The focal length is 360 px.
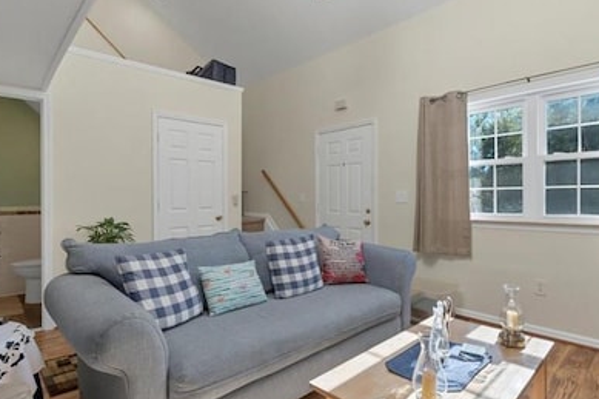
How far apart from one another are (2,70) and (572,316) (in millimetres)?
4621

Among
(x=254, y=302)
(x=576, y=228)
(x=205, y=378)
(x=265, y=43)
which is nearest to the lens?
(x=205, y=378)

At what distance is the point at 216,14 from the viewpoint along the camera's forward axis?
4.73 m

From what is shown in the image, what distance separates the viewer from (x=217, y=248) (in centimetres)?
228

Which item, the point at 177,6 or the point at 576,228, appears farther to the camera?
the point at 177,6

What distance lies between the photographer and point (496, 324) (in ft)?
9.66

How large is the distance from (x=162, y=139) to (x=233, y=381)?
117 inches

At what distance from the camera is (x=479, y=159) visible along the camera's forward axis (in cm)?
319

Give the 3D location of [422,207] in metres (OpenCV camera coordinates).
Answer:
(1.21, 0.07, 3.41)

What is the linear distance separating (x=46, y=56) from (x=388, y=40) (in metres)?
3.00

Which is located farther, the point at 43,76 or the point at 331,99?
the point at 331,99

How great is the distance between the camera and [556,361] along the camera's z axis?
231cm

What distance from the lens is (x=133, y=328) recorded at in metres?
1.29

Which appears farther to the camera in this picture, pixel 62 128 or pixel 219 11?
pixel 219 11

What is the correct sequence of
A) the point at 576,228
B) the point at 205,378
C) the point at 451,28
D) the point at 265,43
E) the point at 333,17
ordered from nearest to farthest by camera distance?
the point at 205,378 < the point at 576,228 < the point at 451,28 < the point at 333,17 < the point at 265,43

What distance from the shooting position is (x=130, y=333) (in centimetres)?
128

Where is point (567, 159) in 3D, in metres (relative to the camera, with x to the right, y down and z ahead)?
(2.09, -0.31, 2.66)

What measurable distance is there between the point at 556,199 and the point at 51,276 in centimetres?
424

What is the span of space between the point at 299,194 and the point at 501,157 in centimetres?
258

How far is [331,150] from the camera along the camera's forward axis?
4426 mm

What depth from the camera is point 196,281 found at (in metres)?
2.06

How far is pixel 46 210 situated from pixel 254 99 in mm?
3217

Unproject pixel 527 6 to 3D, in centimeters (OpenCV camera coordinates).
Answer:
(186, -156, 279)
